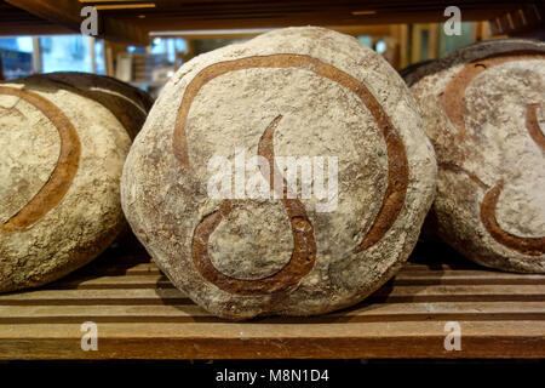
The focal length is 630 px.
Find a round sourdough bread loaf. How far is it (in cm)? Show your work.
Position in the image: (254, 163)
Edge pixels: (133, 230), (419, 121)
Size in the image = √((419 − 133)² + (230 − 121)²) = 306 px
Actual size ≈ 29.5 cm
Depth = focal length × actual size ÷ size in the image = 630 × 29.5 ÷ 306 = 60.7 cm
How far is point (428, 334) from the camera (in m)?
0.599
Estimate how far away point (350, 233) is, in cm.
60.4
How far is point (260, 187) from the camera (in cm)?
59.0
